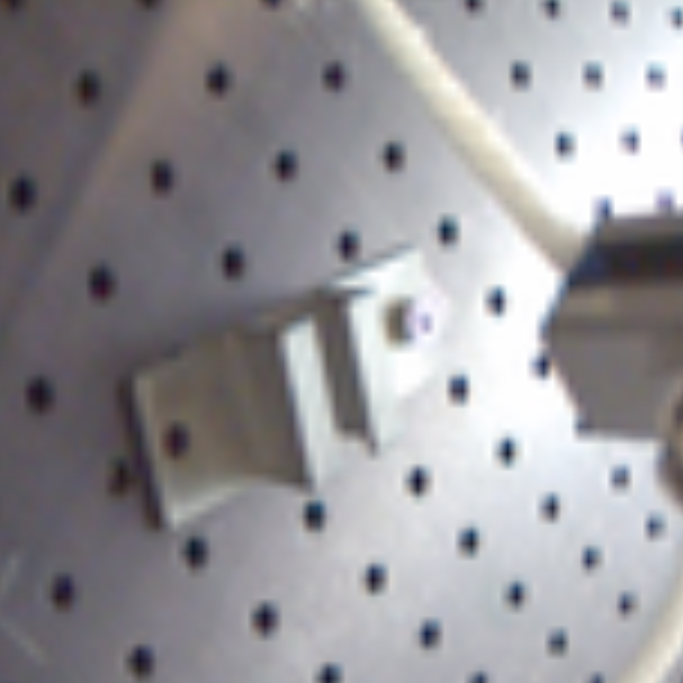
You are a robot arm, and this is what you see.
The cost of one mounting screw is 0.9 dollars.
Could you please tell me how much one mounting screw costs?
0.9 dollars

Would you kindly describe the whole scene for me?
The photo is a blurry close-up of a pale grey surface covered in rows of small dark holes. A bent, light-coloured metal piece sits near the middle, and part of a grey object shows at the right edge. A cream-coloured, cable-like strip runs down from the top towards that grey object.

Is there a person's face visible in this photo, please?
No, there is no face visible in the photo.

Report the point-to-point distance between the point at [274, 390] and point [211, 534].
35 mm

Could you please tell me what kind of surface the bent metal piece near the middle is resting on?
A surface dotted with holes

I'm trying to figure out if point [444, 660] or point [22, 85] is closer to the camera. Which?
Point [22, 85]

